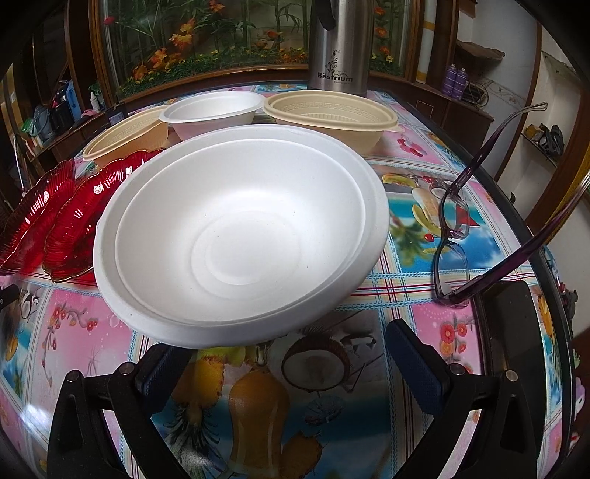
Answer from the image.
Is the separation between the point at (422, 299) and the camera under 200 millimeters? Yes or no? yes
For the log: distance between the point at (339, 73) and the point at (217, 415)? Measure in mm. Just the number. 496
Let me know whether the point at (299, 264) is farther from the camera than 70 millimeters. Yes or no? yes
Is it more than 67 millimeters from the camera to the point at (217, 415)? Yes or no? yes
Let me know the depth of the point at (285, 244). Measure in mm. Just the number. 143
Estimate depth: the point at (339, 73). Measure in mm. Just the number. 319
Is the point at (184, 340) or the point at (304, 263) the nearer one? point at (184, 340)
